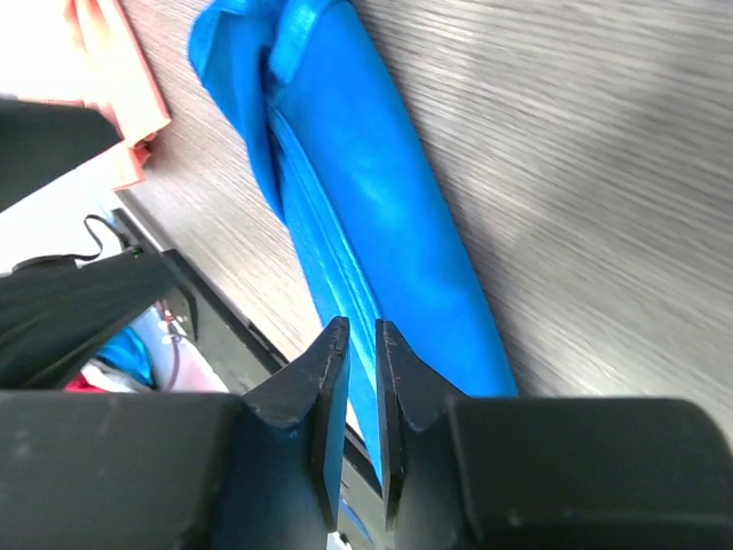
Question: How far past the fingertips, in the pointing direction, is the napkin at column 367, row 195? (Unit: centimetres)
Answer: It's 4.9 cm.

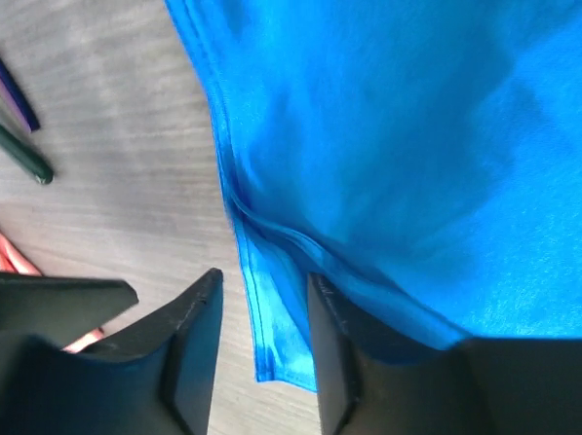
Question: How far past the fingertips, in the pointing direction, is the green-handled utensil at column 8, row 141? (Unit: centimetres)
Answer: It's 12.1 cm.

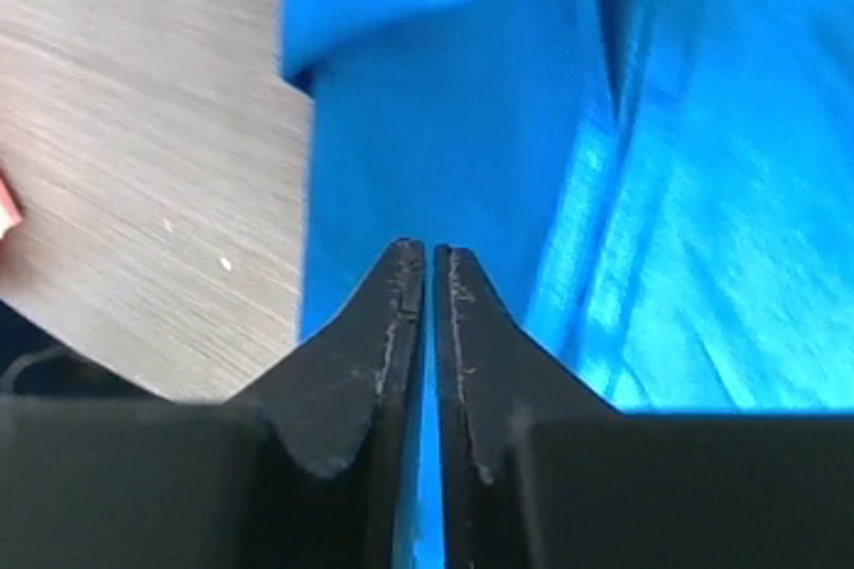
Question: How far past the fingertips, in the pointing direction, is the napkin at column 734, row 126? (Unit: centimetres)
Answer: It's 3.7 cm.

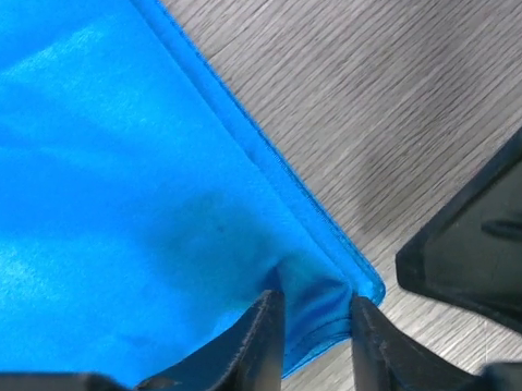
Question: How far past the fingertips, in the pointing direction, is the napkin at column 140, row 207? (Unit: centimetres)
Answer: It's 2.2 cm.

